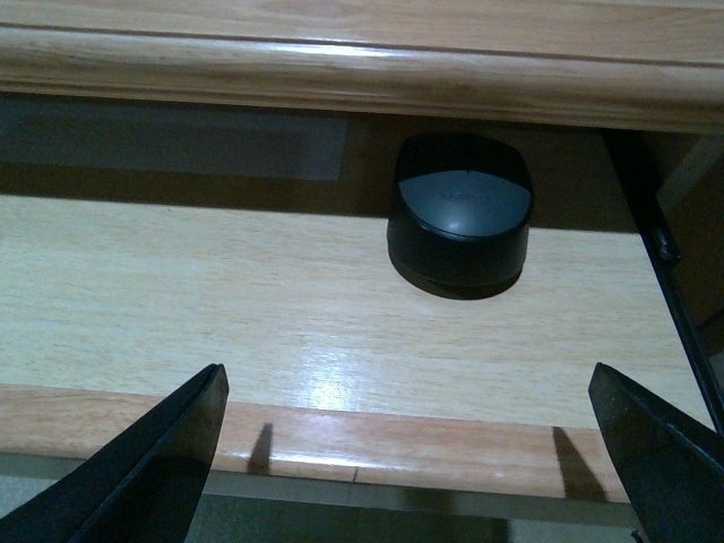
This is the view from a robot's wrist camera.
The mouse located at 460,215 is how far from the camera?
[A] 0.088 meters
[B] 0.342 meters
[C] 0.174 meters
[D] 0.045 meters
[C]
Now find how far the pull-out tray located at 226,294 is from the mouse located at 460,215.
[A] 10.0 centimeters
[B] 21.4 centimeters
[A]
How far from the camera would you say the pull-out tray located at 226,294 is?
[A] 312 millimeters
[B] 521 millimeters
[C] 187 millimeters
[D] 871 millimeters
[C]
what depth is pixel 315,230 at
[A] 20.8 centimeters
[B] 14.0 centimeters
[A]
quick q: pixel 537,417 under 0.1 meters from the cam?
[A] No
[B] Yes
[A]
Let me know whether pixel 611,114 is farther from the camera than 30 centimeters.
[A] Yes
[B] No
[B]
